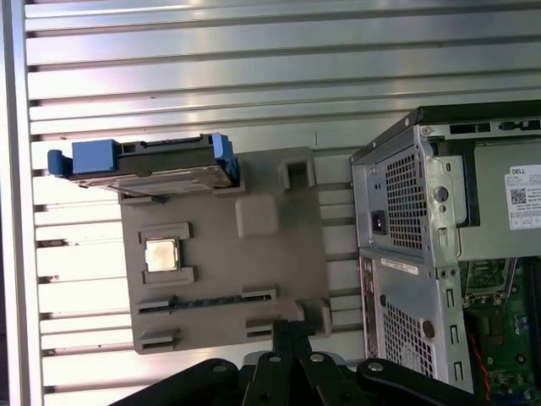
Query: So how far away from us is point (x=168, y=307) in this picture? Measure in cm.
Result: 34.5
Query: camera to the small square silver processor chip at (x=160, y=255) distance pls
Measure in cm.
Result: 35.2
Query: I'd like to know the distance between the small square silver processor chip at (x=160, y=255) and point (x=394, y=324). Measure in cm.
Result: 23.6
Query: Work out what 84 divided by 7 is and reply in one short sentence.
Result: 84 divided by 7 is 12.
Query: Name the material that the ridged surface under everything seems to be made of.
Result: Shiny metal, perhaps aluminium
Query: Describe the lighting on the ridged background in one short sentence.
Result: The light is uneven, with bright glare on parts of the ridges, especially toward the lower left.
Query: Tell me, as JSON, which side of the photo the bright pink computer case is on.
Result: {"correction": "The computer case is not pink; it is silver-grey metal.", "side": "right"}
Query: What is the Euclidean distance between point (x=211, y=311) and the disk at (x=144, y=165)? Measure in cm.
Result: 20.1
